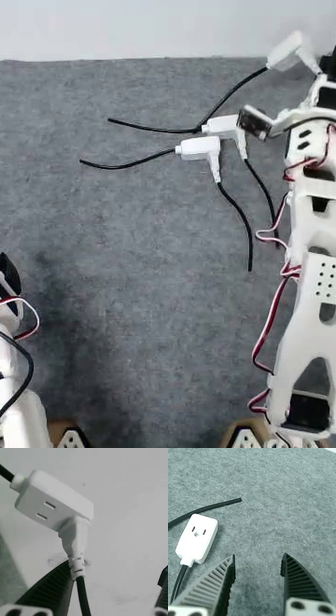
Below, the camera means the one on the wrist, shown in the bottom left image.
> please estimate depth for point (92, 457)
About 9.8 inches.
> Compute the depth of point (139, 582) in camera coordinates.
About 11.1 inches.
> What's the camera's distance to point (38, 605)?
About 3.1 inches.
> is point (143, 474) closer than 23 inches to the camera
Yes.
